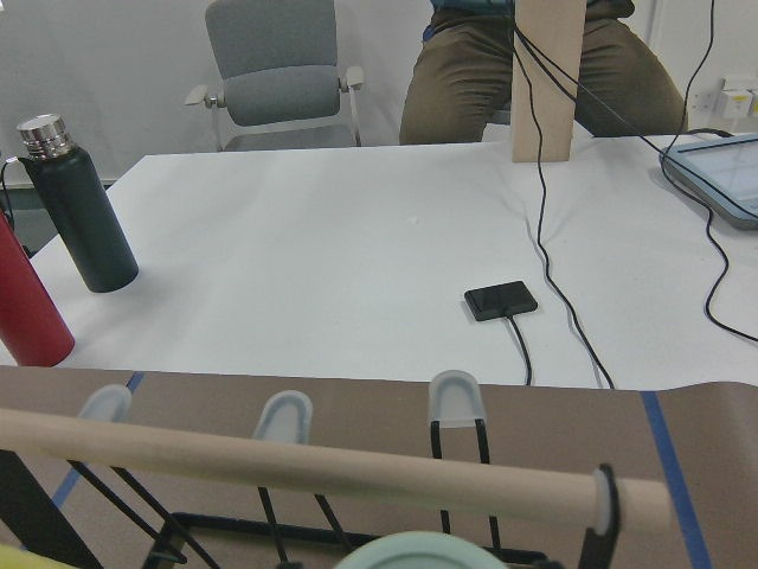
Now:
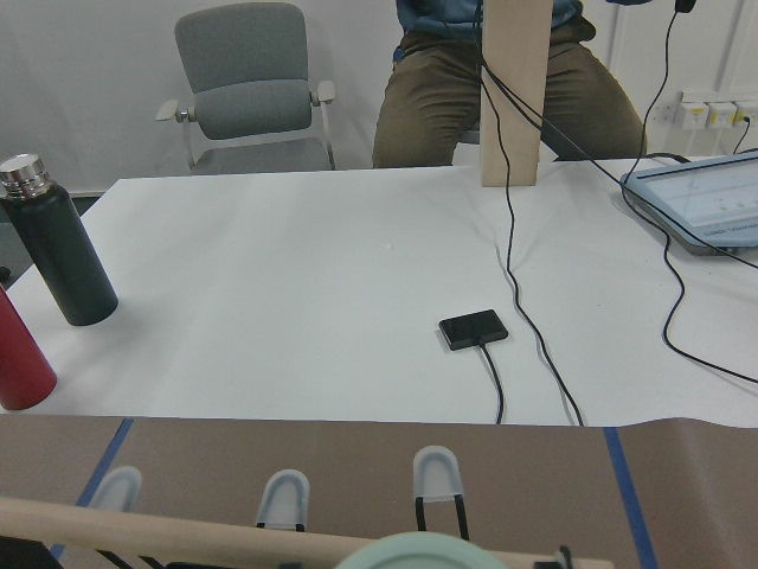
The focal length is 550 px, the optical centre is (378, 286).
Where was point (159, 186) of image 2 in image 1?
[184, 162]
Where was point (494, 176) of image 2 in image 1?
[525, 150]
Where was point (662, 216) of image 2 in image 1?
[704, 189]
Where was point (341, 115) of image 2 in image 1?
[370, 102]
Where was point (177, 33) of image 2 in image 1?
[207, 19]
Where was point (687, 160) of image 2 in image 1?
[731, 135]
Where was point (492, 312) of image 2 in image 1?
[520, 283]
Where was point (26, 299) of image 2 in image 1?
[47, 266]
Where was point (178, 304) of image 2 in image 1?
[198, 272]
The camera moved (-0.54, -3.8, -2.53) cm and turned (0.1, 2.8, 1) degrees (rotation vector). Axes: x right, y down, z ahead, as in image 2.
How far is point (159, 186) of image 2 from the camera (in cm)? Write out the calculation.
Same point in image 1: (184, 162)
Lens distortion: small
Without the rotation = (184, 162) rotated by (-0.1, -2.8, -1) degrees = (151, 164)
Disparity in y = 164 - 186 = -22 px
Pixels from centre = 164 - 286 = -122 px
Depth = (focal length * move down - pixels from centre * move ahead) / disparity = (550 * (-3.8) - (-122) * (-2.53)) / (-22) = (-2090 - 308.66) / (-22) = -2398.66 / (-22) = 109.0 cm
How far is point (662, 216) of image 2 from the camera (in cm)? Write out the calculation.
Same point in image 1: (704, 189)
Lens distortion: small
Without the rotation = (704, 189) rotated by (-0.1, -2.8, -1) degrees = (667, 187)
Disparity in y = 187 - 216 = -29 px
Pixels from centre = 187 - 286 = -99 px
Depth = (focal length * move down - pixels from centre * move ahead) / disparity = (550 * (-3.8) - (-99) * (-2.53)) / (-29) = (-2090 - 250.47) / (-29) = -2340.47 / (-29) = 80.7 cm
